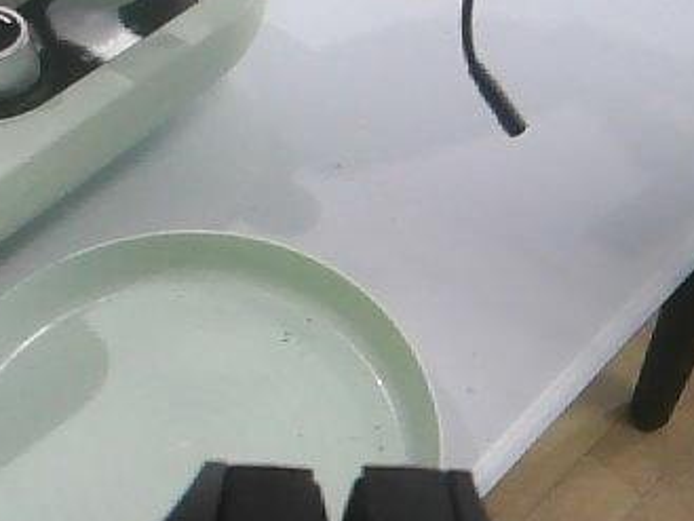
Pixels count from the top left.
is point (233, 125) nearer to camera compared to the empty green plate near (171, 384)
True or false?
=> false
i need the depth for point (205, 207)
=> ~45.1 centimeters
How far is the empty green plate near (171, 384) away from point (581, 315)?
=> ~16.7 centimeters
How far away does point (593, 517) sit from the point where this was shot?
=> ~126.0 centimeters
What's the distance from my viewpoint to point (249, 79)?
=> ~50.2 centimeters
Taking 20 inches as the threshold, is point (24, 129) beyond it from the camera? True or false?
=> false
